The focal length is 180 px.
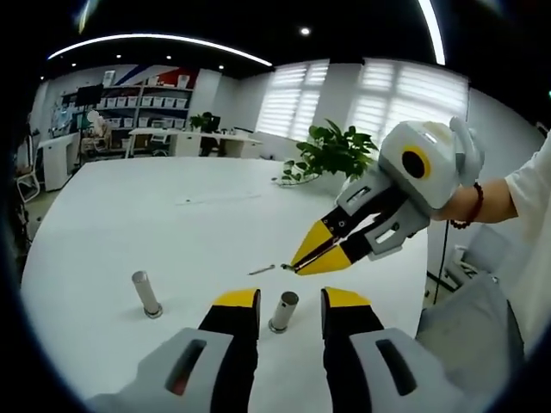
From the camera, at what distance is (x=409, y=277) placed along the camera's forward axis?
1.200 ft

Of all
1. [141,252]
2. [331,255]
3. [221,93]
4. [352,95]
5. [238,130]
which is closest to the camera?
[331,255]

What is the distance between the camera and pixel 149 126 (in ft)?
11.311

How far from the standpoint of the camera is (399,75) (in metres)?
1.693

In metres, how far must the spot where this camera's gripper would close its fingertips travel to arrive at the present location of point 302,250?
0.048

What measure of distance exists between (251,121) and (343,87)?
2.652 meters

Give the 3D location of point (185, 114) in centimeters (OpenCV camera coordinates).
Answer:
(-289.6, -271.3, 403.2)

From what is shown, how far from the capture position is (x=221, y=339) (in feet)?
0.169

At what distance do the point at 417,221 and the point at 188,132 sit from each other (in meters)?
3.131

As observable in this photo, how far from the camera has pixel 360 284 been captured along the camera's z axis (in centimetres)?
31.5

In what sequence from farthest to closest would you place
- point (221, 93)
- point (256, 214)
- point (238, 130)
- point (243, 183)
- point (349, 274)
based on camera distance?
point (221, 93) > point (238, 130) > point (243, 183) > point (256, 214) > point (349, 274)

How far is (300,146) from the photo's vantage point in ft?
2.835

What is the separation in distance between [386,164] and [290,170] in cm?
69.1

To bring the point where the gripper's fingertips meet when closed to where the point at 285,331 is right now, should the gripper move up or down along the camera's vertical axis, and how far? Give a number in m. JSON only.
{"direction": "down", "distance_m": 0.098}

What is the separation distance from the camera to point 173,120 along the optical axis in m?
3.881

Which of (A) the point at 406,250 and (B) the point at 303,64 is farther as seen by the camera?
(B) the point at 303,64

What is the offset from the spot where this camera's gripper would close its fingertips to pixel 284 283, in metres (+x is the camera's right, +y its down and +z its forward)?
(-0.009, 0.062, 0.164)

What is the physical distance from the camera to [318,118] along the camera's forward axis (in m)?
2.833

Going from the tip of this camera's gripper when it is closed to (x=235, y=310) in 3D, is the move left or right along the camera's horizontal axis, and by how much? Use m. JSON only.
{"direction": "left", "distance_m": 0.029}

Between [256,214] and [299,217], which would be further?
[299,217]

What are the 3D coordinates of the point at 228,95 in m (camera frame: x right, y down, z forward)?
(-1.849, -3.556, 4.658)

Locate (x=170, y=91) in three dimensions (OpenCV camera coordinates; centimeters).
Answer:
(-322.9, -324.0, 340.4)

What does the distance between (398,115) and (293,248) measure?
2.518 metres

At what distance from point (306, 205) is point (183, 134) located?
8.857ft

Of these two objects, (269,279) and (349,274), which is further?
(349,274)

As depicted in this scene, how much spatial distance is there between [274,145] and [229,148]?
38.04 inches

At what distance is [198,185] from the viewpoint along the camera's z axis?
563 millimetres
